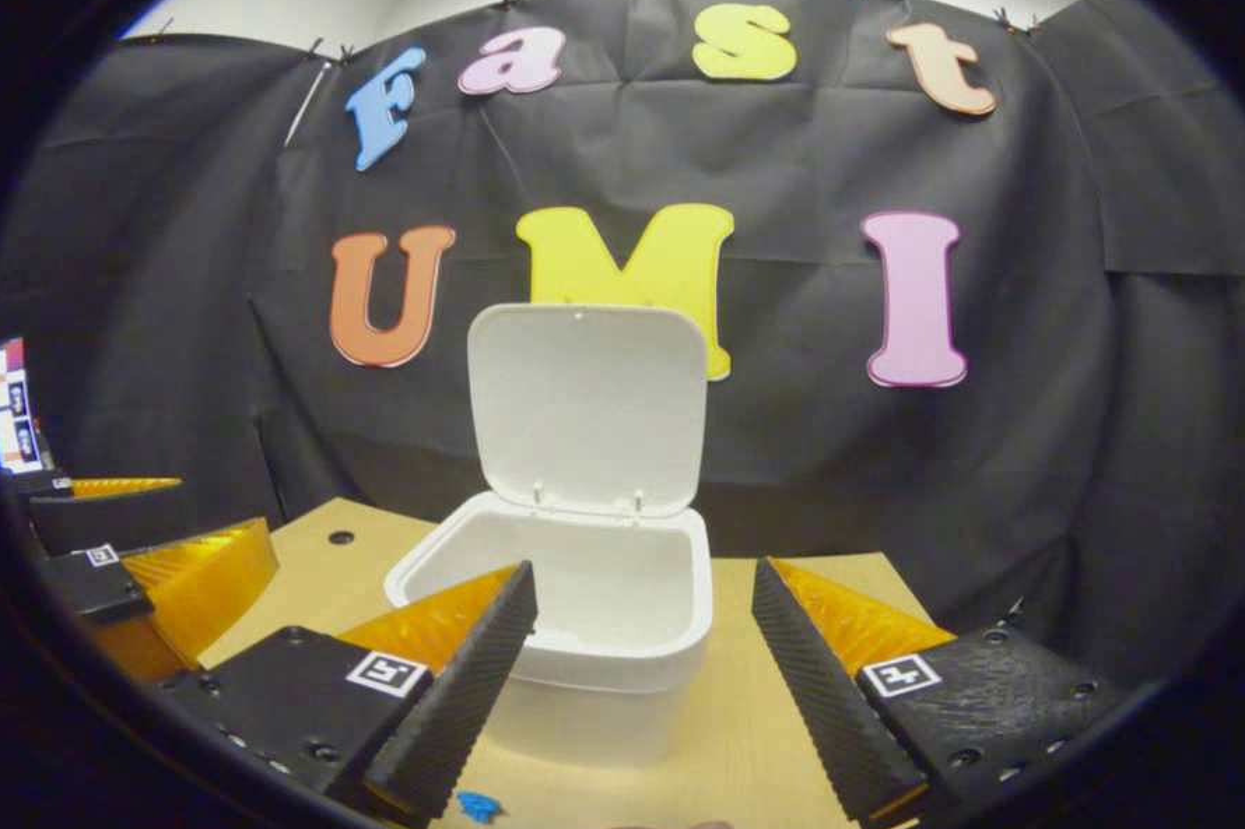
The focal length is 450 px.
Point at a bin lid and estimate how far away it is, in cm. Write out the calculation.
Location: (585, 368)
Opposite edges: (472, 405), (706, 413)
Apparent size = √((706 − 472)² + (413 − 405)²) = 234 px
Real size ≈ 19.1 cm
Depth = focal length × real size / apparent size = 450 × 19.1 / 234 = 36.7 cm
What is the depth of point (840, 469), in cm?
65.1
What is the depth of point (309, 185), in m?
0.740
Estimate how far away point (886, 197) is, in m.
0.576
